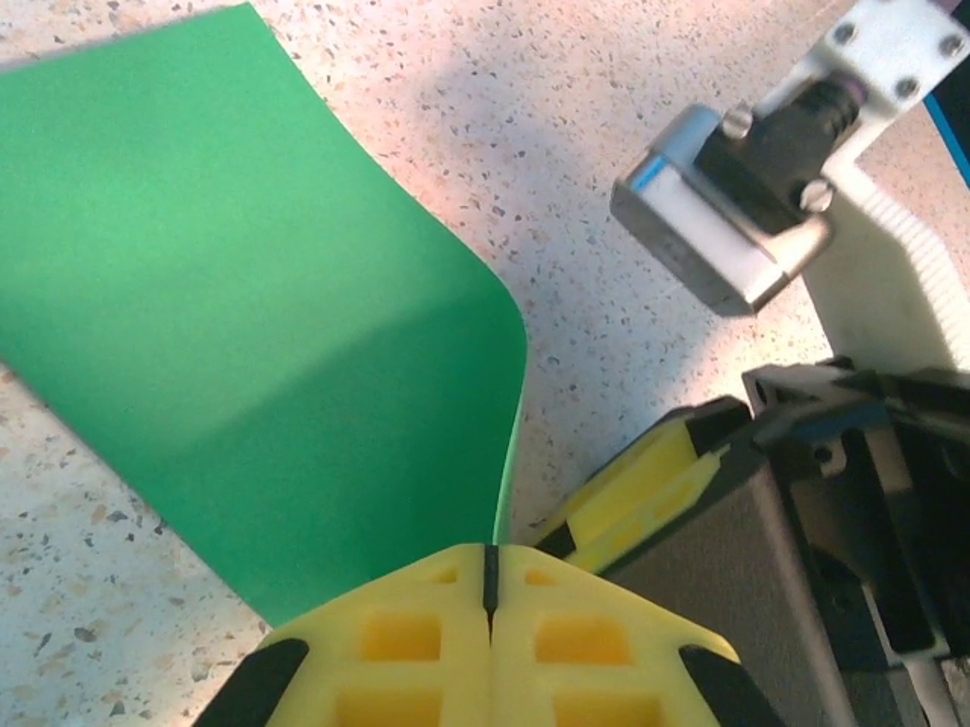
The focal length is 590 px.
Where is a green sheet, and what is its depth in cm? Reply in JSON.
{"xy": [240, 311], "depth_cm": 13.7}
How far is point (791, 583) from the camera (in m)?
0.097
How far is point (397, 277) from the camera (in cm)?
16.2
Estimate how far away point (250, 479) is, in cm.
12.9
